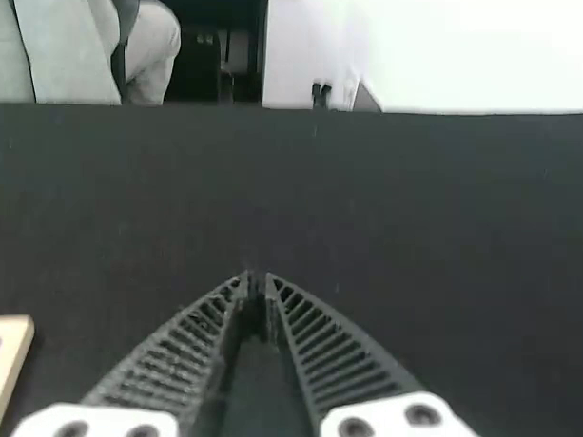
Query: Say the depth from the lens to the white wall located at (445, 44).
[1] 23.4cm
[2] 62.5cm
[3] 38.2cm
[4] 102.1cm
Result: 4
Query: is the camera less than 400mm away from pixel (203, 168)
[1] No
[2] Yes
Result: 2
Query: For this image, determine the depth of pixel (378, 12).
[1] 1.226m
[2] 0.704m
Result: 1
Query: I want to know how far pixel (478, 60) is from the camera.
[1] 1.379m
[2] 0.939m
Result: 2
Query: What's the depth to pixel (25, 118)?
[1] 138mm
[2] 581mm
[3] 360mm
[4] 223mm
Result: 3
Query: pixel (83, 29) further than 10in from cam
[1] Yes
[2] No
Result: 1
